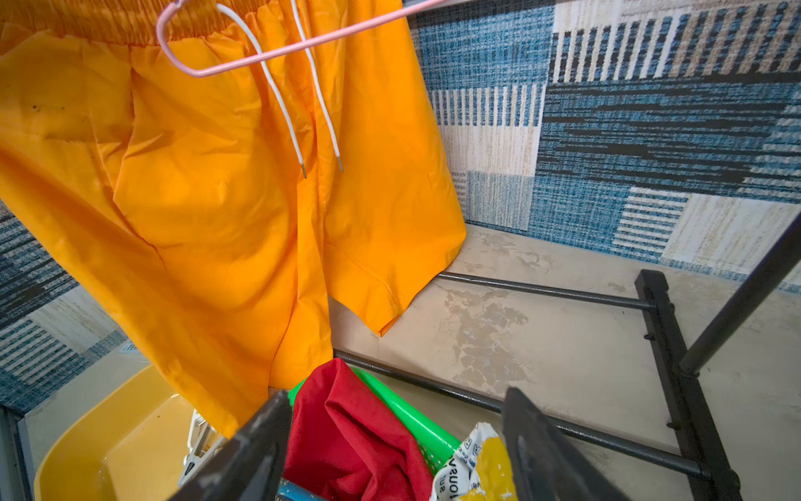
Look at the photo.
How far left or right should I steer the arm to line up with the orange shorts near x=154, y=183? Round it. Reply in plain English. It's 24 centimetres left.
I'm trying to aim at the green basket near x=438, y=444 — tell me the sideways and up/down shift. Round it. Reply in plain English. You'd go 3 centimetres right and 16 centimetres down.
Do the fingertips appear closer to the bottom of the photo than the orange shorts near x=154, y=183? Yes.
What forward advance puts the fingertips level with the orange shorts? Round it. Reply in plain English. Around 20 centimetres forward.
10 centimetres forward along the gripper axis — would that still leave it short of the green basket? No.
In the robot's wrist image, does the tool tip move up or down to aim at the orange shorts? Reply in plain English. Up from the camera's view.
